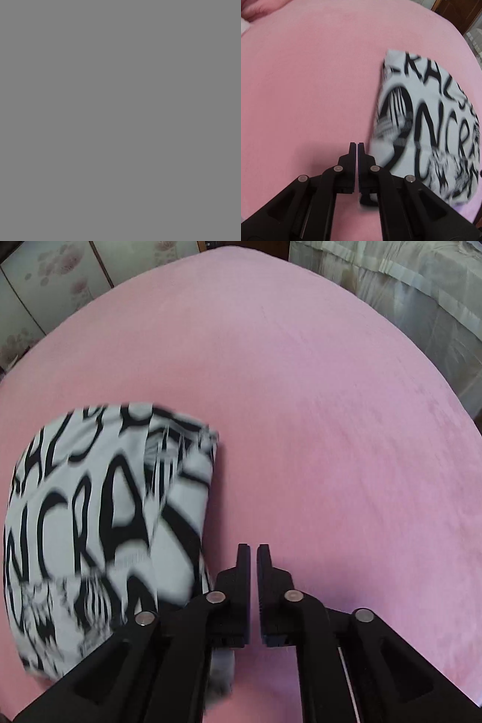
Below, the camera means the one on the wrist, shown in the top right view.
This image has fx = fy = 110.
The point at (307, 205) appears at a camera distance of 5.4 centimetres.
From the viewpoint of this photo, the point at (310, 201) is 5.9 centimetres away.
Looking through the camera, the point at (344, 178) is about 7.8 centimetres away.
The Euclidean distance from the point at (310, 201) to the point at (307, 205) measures 0.5 centimetres.
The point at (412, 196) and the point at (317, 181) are 6.7 centimetres apart.
